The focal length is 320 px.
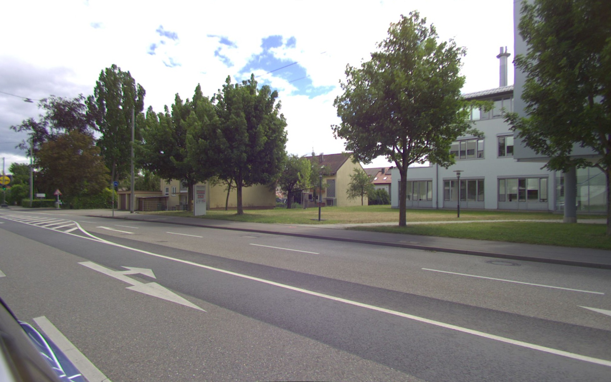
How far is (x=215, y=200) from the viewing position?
125ft

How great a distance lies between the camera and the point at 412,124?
13.4 metres

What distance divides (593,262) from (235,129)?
62.0ft

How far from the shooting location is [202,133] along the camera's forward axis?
2141cm

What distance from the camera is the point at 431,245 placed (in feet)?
33.9

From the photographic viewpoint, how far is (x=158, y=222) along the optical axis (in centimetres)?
2205

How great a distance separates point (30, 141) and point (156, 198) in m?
37.9

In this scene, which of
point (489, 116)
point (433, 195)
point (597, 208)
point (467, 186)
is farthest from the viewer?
point (467, 186)

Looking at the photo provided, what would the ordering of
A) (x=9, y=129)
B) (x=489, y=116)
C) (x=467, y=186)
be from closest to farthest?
(x=489, y=116) → (x=467, y=186) → (x=9, y=129)

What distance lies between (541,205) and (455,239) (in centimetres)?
2196

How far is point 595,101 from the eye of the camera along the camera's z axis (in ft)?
36.9

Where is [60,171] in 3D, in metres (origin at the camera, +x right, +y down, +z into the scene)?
(-35.00, -2.66, 46.33)

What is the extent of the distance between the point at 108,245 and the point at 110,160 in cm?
6446

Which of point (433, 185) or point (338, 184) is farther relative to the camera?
point (338, 184)

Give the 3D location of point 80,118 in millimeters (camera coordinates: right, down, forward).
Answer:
(-40208, -12650, 57820)

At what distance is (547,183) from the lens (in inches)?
1069

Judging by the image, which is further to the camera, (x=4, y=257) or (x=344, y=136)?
(x=344, y=136)

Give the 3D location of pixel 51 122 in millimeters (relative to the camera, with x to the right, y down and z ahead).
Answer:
(-46220, -12231, 58927)

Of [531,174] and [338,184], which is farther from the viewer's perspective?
[338,184]

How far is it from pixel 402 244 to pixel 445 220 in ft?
31.0

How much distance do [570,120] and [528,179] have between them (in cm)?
2080

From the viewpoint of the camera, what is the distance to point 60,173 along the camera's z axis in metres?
43.6

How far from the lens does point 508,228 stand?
13733 millimetres
